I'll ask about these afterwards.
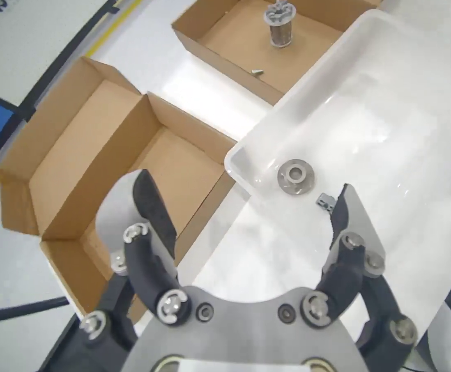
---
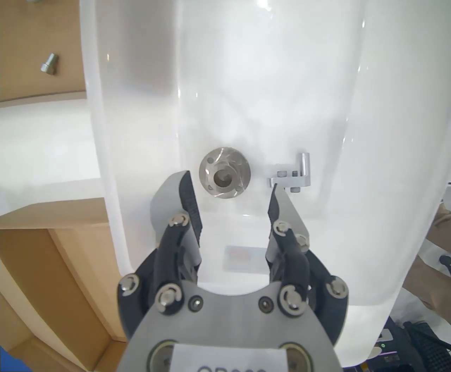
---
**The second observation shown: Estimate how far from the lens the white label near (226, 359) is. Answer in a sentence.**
Looking through the camera, the white label near (226, 359) is about 0.047 metres away.

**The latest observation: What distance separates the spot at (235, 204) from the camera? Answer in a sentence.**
By my estimate, the spot at (235, 204) is 0.198 metres from the camera.

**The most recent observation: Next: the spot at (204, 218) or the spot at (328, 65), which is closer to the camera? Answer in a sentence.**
Of the spot at (328, 65) and the spot at (204, 218), the one nearer the lens is the spot at (328, 65).

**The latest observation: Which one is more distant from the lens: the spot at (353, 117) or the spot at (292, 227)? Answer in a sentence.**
For the spot at (353, 117) versus the spot at (292, 227), the deeper object is the spot at (353, 117).

